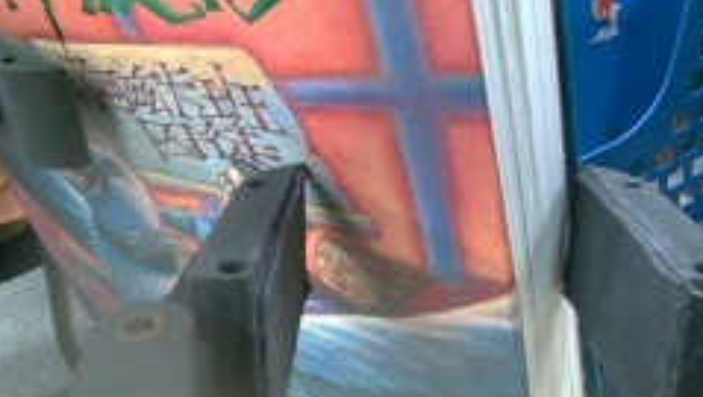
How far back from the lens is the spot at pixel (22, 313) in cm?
179 centimeters

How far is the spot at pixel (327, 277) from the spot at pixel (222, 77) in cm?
4 centimeters

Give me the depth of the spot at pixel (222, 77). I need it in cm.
10 centimeters

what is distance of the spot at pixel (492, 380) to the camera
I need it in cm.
11 centimeters

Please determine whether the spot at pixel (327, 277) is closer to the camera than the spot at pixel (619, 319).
no

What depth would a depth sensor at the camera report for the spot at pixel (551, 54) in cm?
8 centimeters

